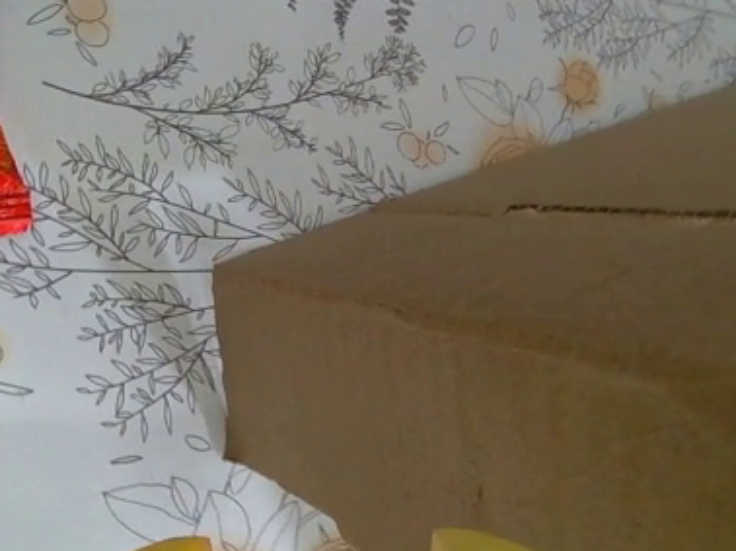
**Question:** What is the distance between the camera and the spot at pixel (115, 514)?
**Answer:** That's 0.180 m.

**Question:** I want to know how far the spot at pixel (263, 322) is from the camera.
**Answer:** Close to 0.181 m.

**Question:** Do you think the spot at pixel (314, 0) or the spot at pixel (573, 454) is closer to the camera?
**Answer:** The nearer one is the spot at pixel (573, 454).

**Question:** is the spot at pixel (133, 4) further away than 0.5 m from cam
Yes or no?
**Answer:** no

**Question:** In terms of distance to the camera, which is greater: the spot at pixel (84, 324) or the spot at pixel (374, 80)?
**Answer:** The spot at pixel (374, 80).

